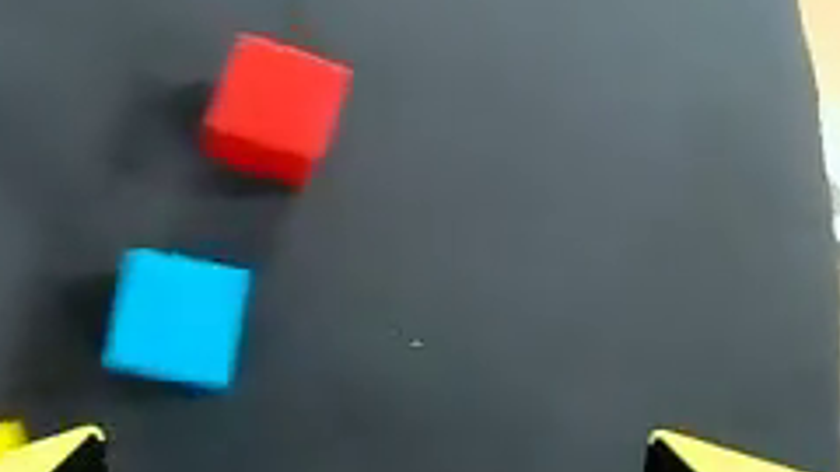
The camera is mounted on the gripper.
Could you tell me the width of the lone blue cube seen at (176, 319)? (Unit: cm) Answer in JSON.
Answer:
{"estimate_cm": 3.3}
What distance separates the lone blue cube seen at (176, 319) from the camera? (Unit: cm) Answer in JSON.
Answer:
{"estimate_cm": 17.3}
